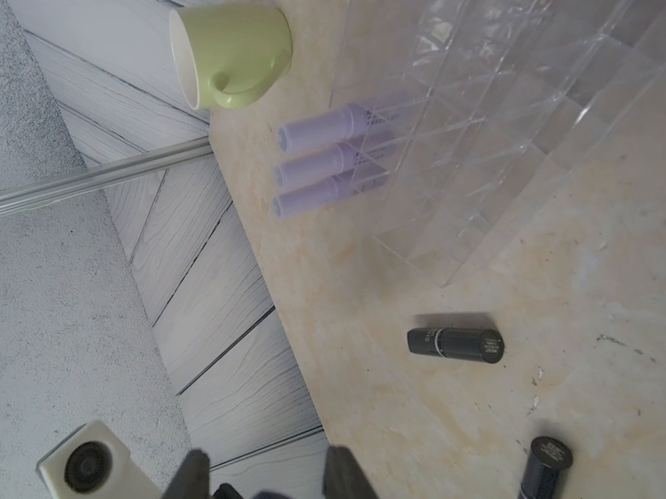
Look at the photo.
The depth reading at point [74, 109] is 50.5 centimeters.
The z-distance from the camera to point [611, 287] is 19.6 centimeters.
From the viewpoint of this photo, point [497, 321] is 25.7 centimeters away.
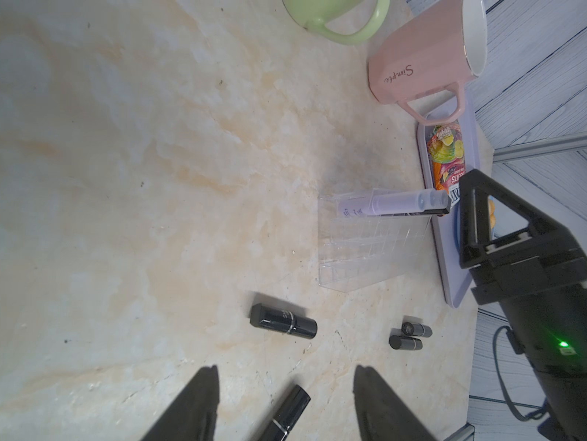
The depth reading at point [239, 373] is 21.1 centimeters.
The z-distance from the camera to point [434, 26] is 26.8 centimeters.
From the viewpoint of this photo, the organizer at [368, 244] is 33.9 centimeters away.
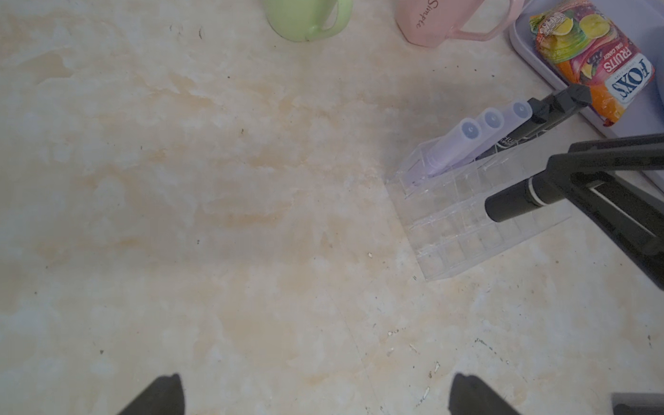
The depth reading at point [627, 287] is 35.0 centimeters.
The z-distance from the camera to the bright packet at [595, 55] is 38.4 centimeters.
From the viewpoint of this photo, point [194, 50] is 29.3 centimeters away.
